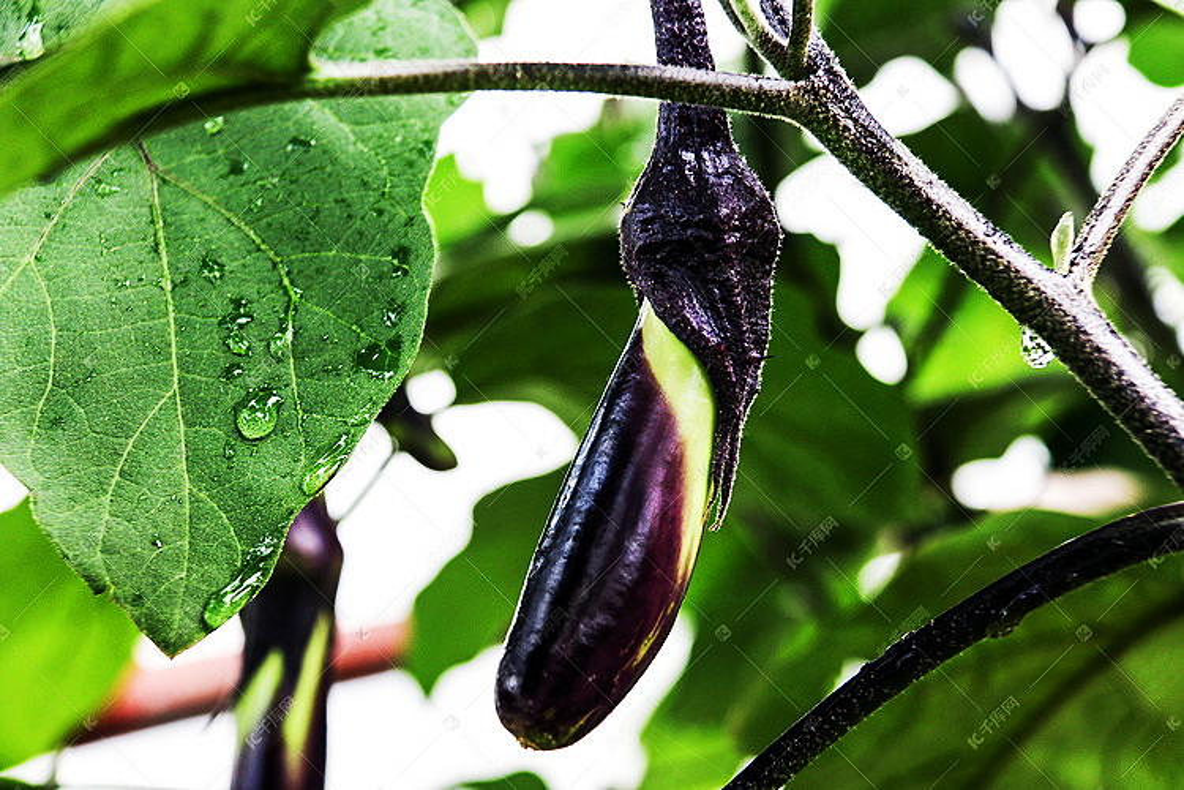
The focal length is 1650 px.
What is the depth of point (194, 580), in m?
0.267
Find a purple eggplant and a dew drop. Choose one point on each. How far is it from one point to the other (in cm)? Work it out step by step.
Purple eggplant: at (614, 545), depth ≈ 23.7 cm
Dew drop: at (240, 585), depth ≈ 26.9 cm
Gap in the image plane ≈ 6.1 cm
Depth gap = 26.9 − 23.7 = 3.2 cm
Straight-line distance = √(gap in the image plane² + depth gap²) = √(6.1² + 3.2²) = 6.9 cm
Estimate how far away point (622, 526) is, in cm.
23.7
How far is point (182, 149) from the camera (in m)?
0.266
